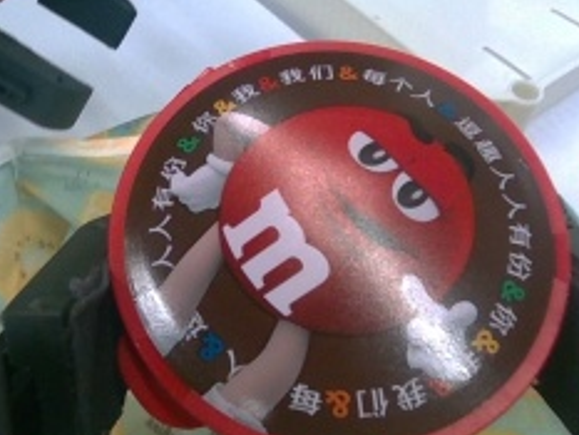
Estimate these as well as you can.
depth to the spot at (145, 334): 7.2cm
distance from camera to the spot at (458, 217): 8.0cm
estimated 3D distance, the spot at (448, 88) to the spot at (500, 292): 3.4cm
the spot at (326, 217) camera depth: 7.9cm
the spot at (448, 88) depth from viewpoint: 8.9cm
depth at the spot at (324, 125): 8.6cm
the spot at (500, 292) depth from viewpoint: 7.6cm
